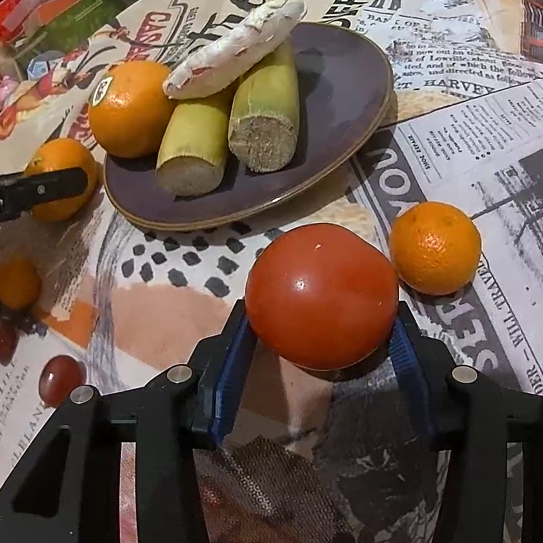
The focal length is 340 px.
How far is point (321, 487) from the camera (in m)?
0.095
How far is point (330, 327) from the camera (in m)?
0.092
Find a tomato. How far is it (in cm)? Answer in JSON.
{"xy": [322, 295], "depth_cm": 9.3}
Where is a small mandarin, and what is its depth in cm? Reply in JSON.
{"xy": [435, 247], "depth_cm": 11.6}
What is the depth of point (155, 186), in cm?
18.2
